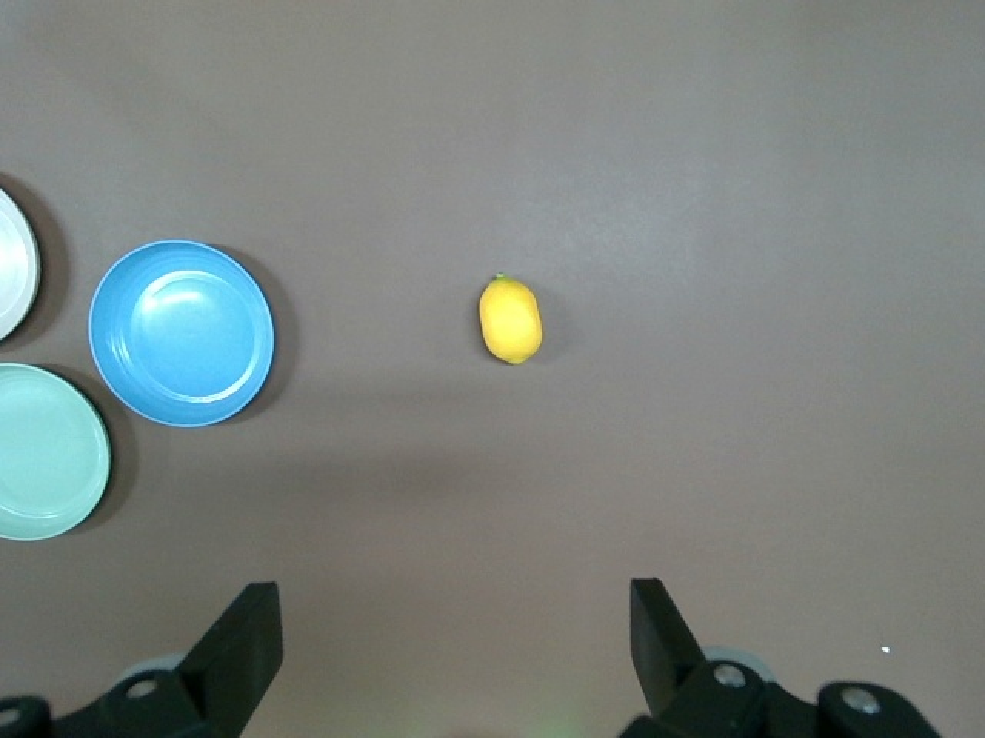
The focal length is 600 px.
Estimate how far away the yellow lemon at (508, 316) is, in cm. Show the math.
Actual span ~ 9.2 cm
Edges: (500, 273), (518, 364)
Span in pixels = sqrt((518 - 500)**2 + (364 - 273)**2) = 93 px
Depth = focal length * actual span / span in pixels = 600 * 9.2 / 93 = 59.4 cm
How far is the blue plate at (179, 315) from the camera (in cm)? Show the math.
Actual span ~ 19.7 cm
Edges: (181, 240), (181, 426)
Span in pixels = 426 - 240 = 186 px
Depth = focal length * actual span / span in pixels = 600 * 19.7 / 186 = 63.5 cm
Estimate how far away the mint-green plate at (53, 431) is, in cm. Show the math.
Actual span ~ 17.9 cm
Edges: (55, 375), (55, 534)
Span in pixels = 534 - 375 = 159 px
Depth = focal length * actual span / span in pixels = 600 * 17.9 / 159 = 67.5 cm
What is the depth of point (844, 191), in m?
0.609
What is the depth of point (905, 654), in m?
0.671
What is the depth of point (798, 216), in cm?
61.4
